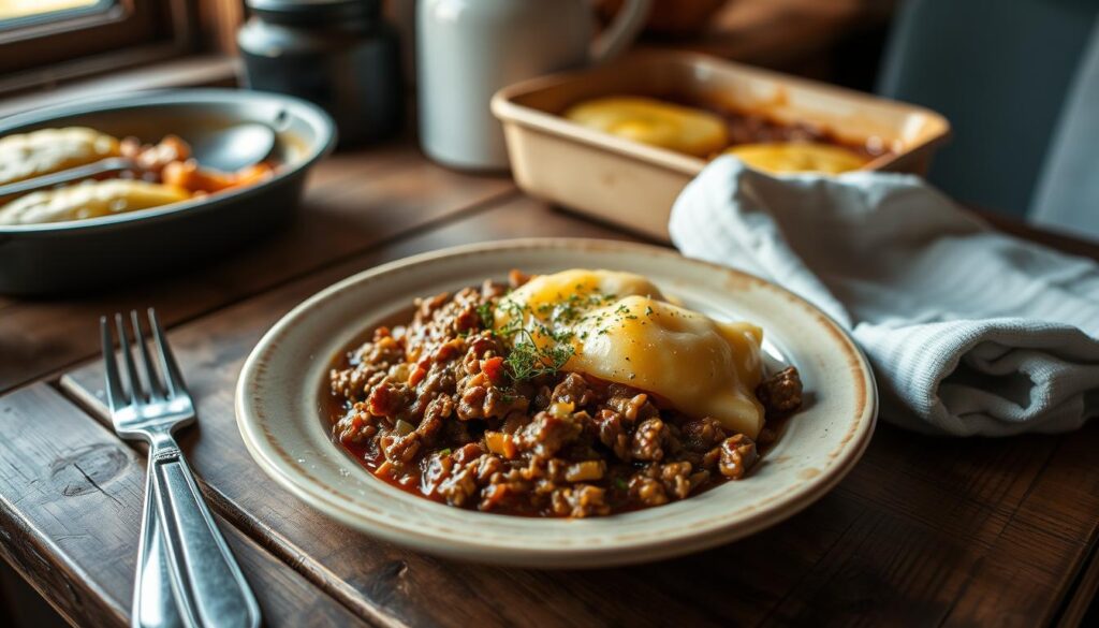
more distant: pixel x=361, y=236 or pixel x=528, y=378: Pixel x=361, y=236.
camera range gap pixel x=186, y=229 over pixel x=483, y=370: 6.0 in.
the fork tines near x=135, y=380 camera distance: 24.1 in.
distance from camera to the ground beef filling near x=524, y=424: 21.8 in.
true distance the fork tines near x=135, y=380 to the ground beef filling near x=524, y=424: 7.1 in.
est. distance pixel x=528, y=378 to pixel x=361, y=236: 10.8 in.
